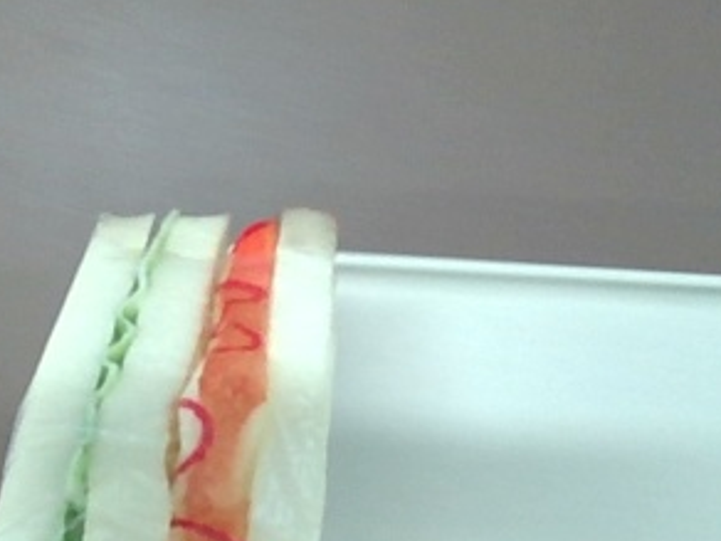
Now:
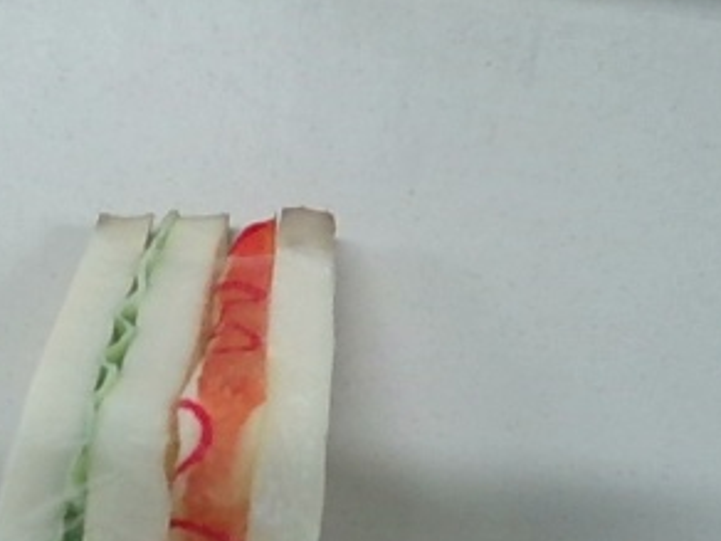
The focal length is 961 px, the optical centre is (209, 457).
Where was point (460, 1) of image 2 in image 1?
out of view
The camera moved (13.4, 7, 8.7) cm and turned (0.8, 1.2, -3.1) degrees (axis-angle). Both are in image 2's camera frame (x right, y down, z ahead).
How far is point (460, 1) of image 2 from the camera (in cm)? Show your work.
Same point in image 1: out of view, so can't triangulate
Depth ≈ 20.1 cm
